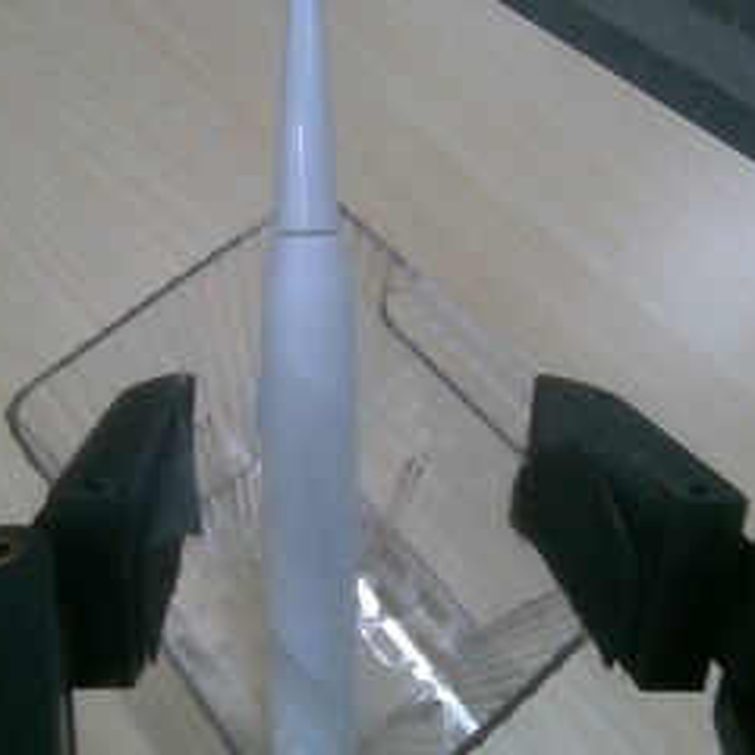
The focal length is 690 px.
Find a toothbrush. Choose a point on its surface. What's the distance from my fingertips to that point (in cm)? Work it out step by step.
Where the fingertips would meet: pixel (351, 417), depth ≈ 11.2 cm
Toothbrush: pixel (309, 369), depth ≈ 14.7 cm
Forward = object depth - fingertip depth = 14.7 - 11.2 = 3.5 cm
Right of the fingertips ≈ -0.6 cm
Down from the fingertips ≈ -0.8 cm
Total distance = √(forward² + right² + down²) = √(3.5² + (-0.6)² + (-0.8)²) = 3.6 cm
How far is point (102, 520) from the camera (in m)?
0.069
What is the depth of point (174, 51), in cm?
37.3
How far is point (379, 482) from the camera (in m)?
0.229
